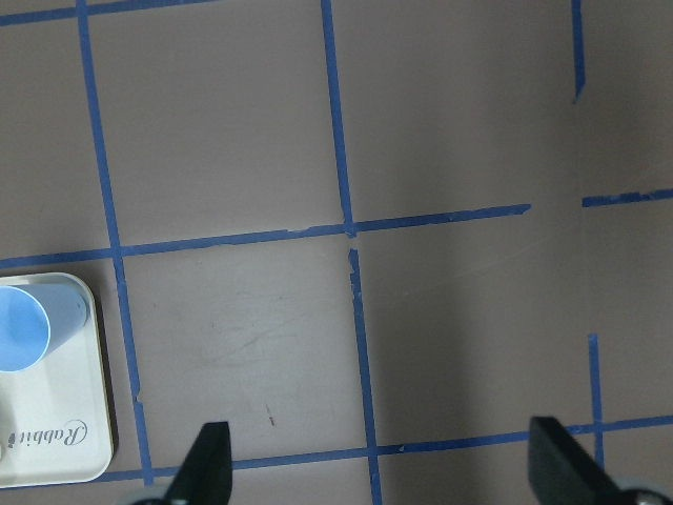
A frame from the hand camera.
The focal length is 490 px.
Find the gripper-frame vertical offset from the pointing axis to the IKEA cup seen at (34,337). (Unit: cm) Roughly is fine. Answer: It's 5 centimeters down in the gripper's frame.
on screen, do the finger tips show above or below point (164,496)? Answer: The finger tips appear above point (164,496) in the camera image.
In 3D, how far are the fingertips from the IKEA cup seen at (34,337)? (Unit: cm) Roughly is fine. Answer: 42 centimeters, roughly.
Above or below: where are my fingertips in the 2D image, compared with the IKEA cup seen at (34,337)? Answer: The fingertips appear below the IKEA cup seen at (34,337) in the 2D image.
